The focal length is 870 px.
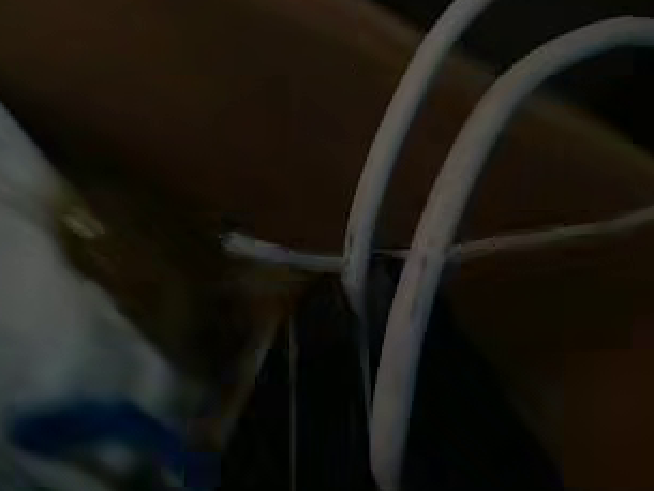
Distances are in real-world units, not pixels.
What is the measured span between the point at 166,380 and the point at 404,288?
0.213 metres

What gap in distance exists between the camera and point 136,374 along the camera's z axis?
27.8 centimetres

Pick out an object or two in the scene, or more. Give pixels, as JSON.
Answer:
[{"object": "looped white cable", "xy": [547, 123]}]

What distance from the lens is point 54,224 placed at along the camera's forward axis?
0.289 meters

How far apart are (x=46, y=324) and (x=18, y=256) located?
0.025m

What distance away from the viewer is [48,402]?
26.3 centimetres

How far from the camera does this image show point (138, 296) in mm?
291

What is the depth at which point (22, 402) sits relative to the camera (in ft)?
0.856

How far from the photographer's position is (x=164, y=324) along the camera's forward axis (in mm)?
292

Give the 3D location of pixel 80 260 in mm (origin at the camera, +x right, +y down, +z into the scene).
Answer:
(-81, 5, 285)

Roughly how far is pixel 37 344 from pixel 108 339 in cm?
2.2

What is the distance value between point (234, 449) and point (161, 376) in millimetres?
214

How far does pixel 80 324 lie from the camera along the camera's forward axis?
0.274 metres

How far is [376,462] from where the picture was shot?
0.074 m

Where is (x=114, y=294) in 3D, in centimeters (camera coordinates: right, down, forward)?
(-7.0, 1.6, 28.5)
